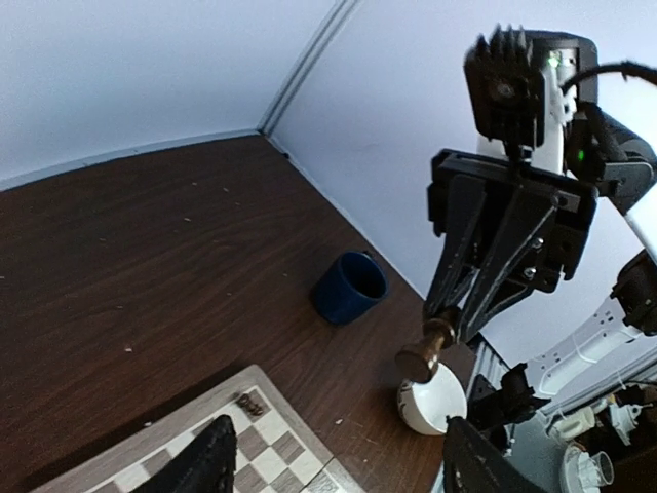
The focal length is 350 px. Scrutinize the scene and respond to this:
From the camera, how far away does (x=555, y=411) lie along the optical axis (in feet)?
2.25

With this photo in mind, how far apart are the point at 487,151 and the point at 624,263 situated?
619 mm

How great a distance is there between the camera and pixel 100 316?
1.048 feet

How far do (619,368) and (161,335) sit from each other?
0.90 m

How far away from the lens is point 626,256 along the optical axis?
1.761 feet

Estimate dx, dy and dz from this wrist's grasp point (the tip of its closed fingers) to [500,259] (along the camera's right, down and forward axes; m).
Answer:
(0.072, -0.052, 0.051)

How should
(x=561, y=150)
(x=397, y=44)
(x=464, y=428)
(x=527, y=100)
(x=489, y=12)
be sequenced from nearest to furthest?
1. (x=464, y=428)
2. (x=527, y=100)
3. (x=561, y=150)
4. (x=489, y=12)
5. (x=397, y=44)

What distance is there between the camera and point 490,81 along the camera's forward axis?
0.12 meters

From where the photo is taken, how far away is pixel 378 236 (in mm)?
765

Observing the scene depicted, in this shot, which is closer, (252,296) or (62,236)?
(62,236)

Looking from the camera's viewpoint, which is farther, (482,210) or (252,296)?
(252,296)

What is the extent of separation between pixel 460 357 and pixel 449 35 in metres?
0.64

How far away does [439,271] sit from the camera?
15.6 cm

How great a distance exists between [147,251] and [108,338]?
135 mm

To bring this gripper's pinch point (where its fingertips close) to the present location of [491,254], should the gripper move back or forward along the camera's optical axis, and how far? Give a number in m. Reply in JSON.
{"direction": "forward", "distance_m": 0.054}

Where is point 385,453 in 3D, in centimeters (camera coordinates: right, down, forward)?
(6.5, 26.9, 42.0)

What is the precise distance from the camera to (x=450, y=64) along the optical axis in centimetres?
57.2

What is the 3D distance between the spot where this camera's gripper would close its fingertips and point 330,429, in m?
0.35

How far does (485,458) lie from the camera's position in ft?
0.22

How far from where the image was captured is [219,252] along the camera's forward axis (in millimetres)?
481

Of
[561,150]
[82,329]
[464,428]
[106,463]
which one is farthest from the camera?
[82,329]

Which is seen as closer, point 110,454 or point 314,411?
point 110,454

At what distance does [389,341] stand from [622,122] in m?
0.59

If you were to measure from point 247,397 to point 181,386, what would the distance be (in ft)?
0.25

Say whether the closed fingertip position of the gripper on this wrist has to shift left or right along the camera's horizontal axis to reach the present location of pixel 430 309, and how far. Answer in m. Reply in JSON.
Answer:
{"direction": "right", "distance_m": 0.040}

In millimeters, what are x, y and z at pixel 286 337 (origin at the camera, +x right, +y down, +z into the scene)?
(-69, 109, 458)

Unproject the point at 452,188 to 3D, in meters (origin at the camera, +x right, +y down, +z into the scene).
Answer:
(0.061, -0.037, 0.175)
